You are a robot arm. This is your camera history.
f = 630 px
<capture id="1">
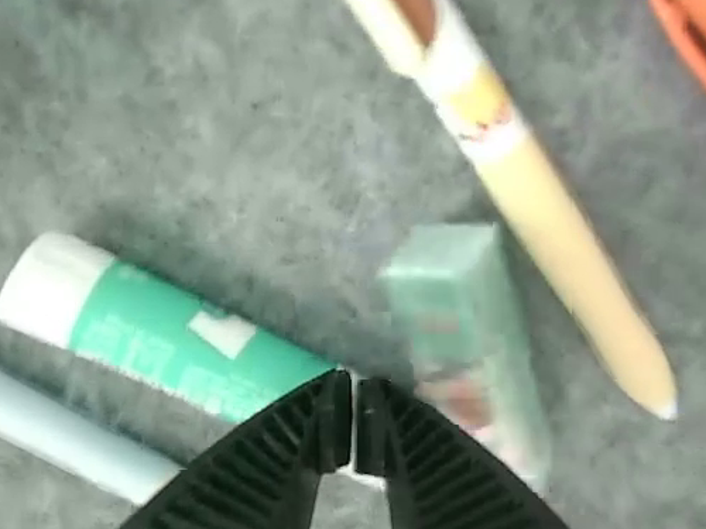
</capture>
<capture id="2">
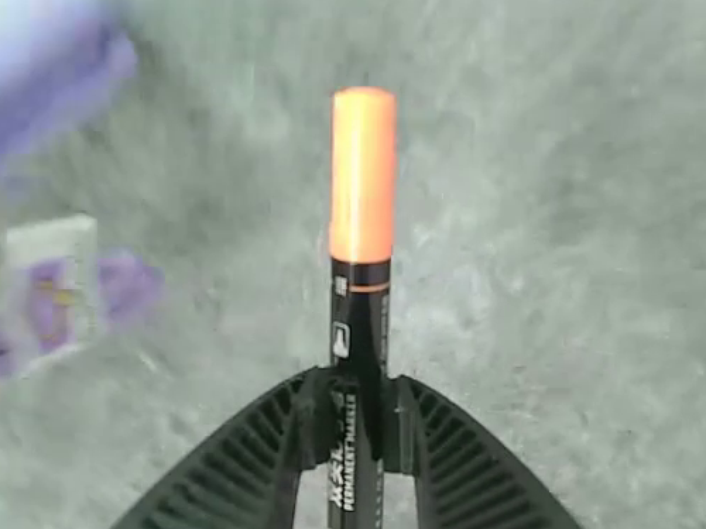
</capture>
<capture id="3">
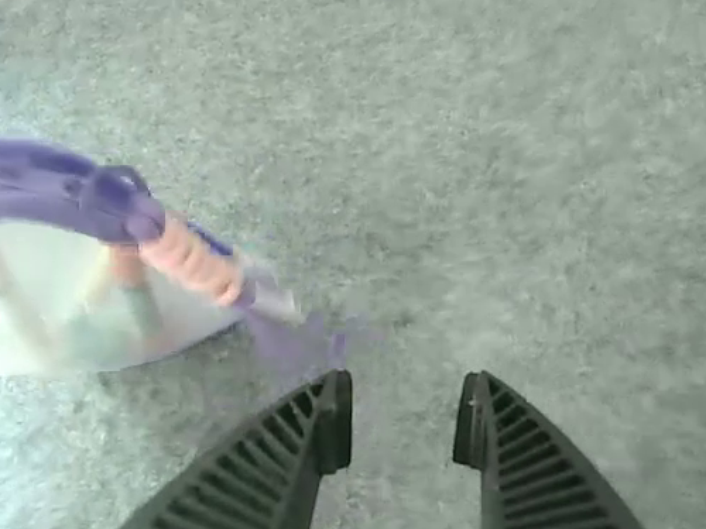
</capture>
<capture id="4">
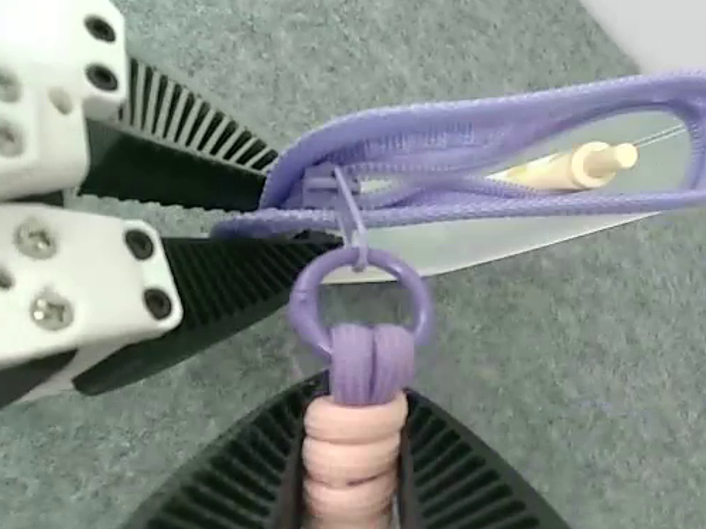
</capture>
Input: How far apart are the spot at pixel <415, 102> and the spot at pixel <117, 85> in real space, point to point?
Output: 27.6 cm.
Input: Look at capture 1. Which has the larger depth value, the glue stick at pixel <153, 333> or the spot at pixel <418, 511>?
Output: The glue stick at pixel <153, 333>.
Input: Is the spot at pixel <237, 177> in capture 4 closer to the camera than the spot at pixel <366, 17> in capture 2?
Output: Yep.
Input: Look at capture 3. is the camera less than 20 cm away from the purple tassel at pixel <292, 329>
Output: Nope.
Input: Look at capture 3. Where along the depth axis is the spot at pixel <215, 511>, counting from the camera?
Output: 9.1 cm.
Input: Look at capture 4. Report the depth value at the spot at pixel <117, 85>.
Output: 12.7 cm.
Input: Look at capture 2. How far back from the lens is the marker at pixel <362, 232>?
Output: 12.1 cm.
